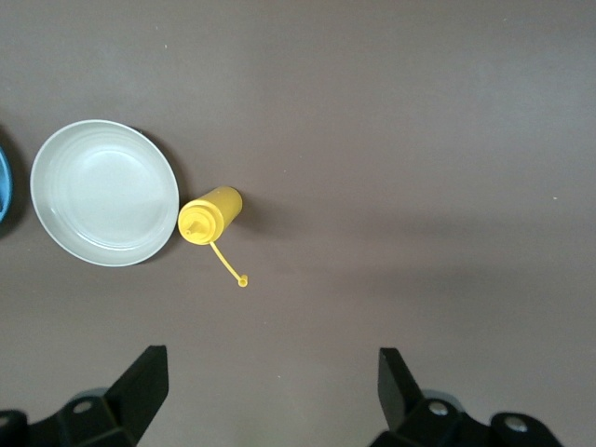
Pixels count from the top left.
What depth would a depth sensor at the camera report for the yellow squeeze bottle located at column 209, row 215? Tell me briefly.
Around 0.362 meters.
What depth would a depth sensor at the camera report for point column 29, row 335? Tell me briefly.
Around 0.557 meters.
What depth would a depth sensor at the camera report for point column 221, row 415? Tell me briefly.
Around 0.592 meters.
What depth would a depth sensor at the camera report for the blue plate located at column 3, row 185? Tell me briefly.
Around 0.487 meters.
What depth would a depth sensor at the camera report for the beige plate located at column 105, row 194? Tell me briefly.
Around 0.500 meters.
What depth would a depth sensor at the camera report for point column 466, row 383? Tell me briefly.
Around 0.576 meters.
